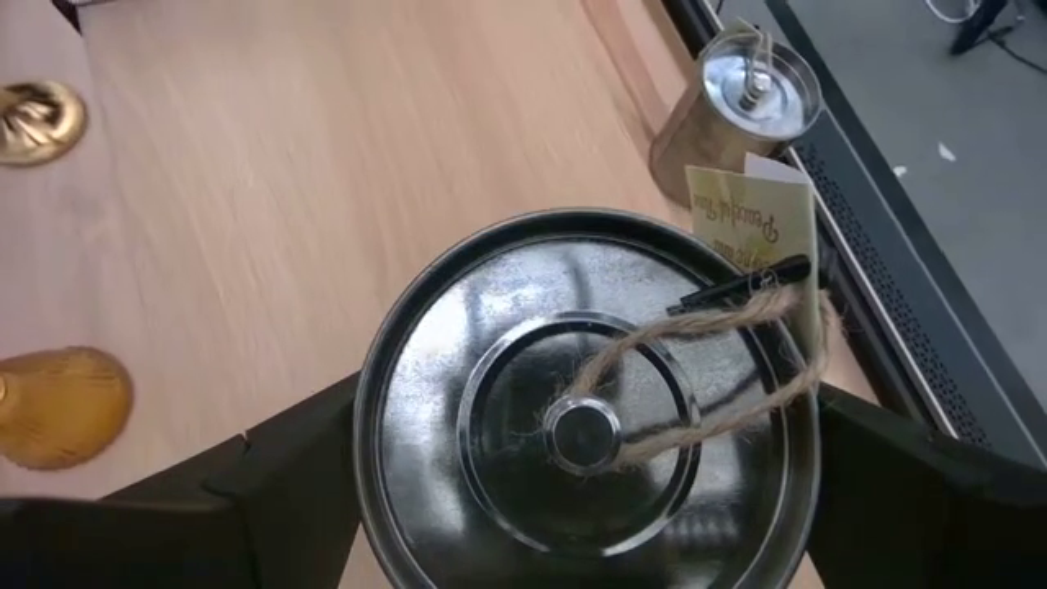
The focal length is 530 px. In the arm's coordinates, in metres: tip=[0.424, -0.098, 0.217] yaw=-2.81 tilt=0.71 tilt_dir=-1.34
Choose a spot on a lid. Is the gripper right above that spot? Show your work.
Lid: at (589, 426)
Where the gripper would land: (570, 387)
Offset right in the image: about -0.001 m
Offset up in the image: about -0.010 m
Image right, in the arm's axes = (cos(yaw), sin(yaw)) = (cos(-2.81), sin(-2.81)) = (-0.946, -0.326)
Image up, in the arm's axes = (-sin(yaw), cos(yaw)) = (0.326, -0.946)
Move = offset right * image right + offset up * image up = -0.001 * (-0.946, -0.326) + (-0.010) * (0.326, -0.946) = (-0.002, 0.010) m
Goal = tip + move = (0.424, -0.098) + (-0.002, 0.010) = (0.422, -0.088) m
Distance to move = sqrt((-0.002)^2 + 0.010^2) = 0.010 m
Lined up (within 0.02 m)? 0.010 < 0.02, so yes
